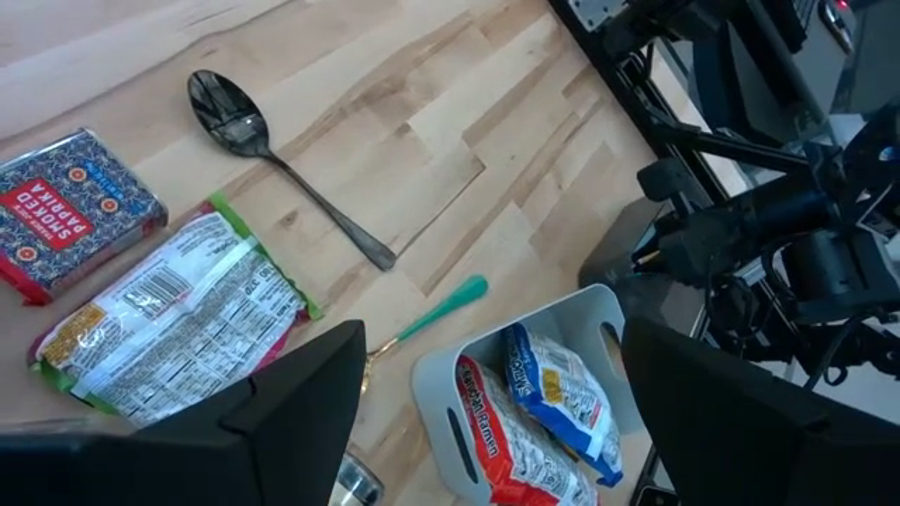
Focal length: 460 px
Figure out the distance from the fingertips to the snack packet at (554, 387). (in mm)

258 mm

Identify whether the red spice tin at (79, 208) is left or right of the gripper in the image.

Left

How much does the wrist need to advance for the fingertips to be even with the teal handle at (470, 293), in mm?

296 mm

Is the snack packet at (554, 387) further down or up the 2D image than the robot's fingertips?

Down

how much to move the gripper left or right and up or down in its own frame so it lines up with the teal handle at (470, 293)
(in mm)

4 mm right and 123 mm down

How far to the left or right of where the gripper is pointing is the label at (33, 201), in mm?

235 mm left

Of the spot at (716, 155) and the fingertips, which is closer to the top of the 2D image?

The spot at (716, 155)

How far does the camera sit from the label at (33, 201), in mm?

241 mm

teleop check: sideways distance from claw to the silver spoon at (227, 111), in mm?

174 mm left

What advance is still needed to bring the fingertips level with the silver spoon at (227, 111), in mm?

243 mm

